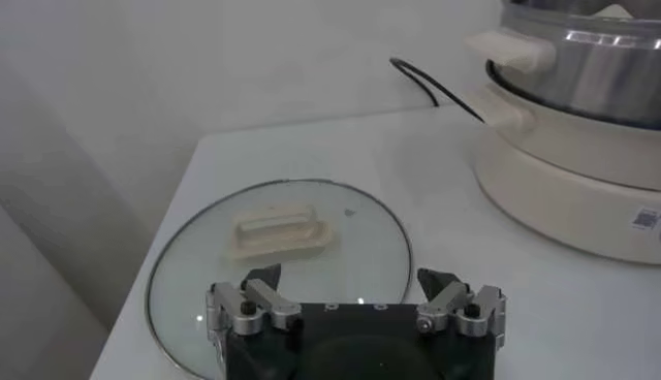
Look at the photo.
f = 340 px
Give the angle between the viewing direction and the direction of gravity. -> Approximately 53°
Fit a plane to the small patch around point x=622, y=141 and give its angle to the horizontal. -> Approximately 83°
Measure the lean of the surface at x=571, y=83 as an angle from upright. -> Approximately 2°
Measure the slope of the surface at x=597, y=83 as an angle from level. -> Approximately 89°
